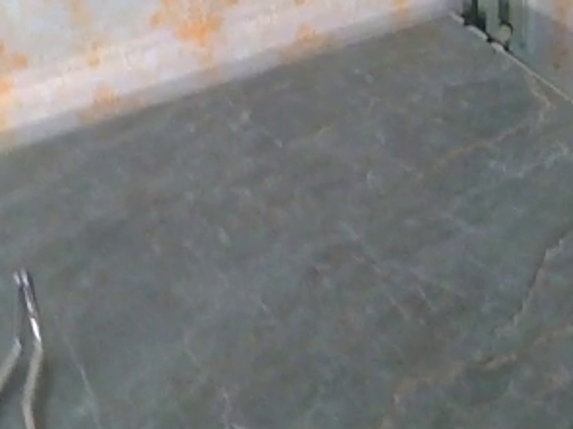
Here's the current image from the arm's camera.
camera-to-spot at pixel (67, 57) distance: 47.2 centimetres.
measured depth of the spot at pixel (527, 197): 35.4 centimetres.
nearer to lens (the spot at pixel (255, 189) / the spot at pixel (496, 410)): The spot at pixel (496, 410).
